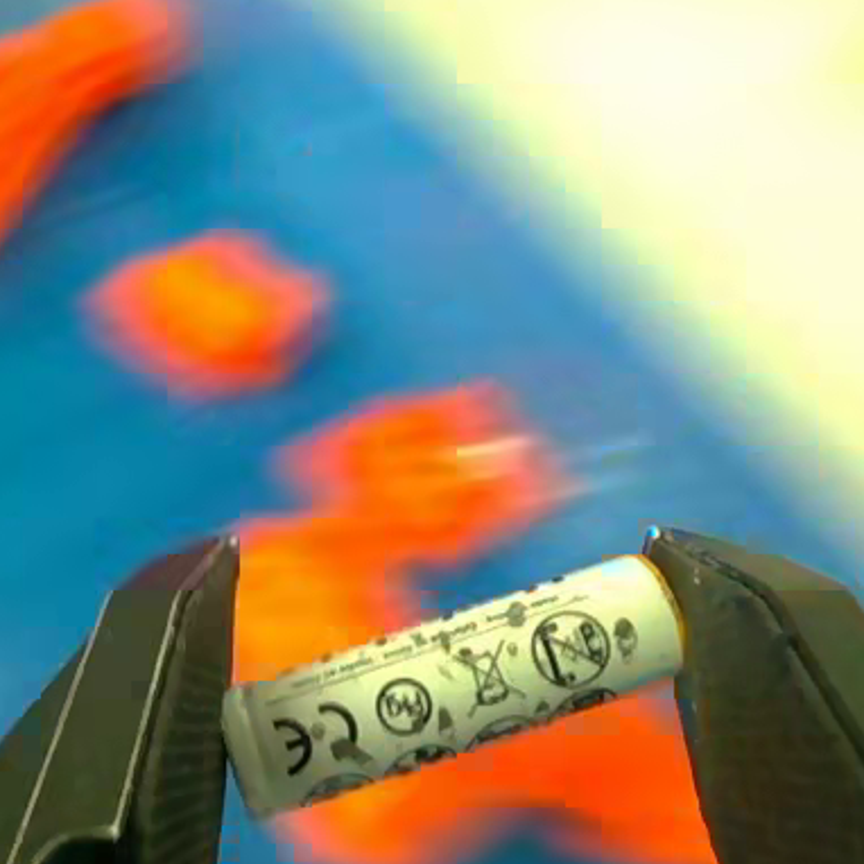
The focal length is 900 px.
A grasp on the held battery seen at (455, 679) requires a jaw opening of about 1.3 centimetres.
